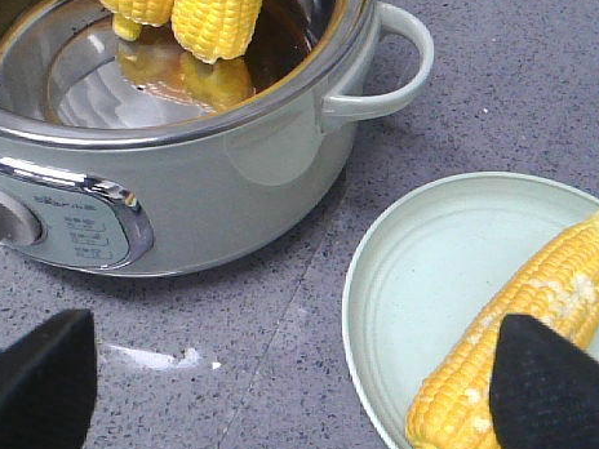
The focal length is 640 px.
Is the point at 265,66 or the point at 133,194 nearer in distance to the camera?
the point at 133,194

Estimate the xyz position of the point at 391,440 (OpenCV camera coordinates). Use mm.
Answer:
(43, 101, 302)

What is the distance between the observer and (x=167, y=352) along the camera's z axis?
347mm

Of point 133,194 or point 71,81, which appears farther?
point 71,81

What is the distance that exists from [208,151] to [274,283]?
0.13m

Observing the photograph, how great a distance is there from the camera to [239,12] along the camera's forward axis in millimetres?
351

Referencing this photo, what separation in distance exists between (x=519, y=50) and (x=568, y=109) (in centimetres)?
6.3

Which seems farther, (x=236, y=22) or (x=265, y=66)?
(x=265, y=66)

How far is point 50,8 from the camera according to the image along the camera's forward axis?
1.293ft

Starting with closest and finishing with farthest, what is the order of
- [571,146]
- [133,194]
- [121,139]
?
[121,139] < [133,194] < [571,146]

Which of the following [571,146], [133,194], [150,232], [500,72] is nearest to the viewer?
[133,194]

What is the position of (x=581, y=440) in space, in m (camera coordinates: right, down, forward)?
(0.039, 0.030, 0.091)

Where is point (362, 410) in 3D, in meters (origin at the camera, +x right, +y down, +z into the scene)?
(0.033, 0.097, 0.337)

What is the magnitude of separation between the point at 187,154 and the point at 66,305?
5.84 inches

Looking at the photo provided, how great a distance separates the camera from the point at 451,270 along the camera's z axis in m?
0.37

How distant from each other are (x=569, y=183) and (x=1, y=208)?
0.34m

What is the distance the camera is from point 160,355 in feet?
1.14

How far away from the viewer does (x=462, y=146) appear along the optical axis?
1.415 ft

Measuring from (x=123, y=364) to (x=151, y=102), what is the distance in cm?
15.6

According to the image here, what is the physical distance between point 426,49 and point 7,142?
18.6cm

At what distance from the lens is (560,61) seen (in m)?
0.48

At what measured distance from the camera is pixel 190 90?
1.294 feet

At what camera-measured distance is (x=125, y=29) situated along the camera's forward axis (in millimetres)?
378
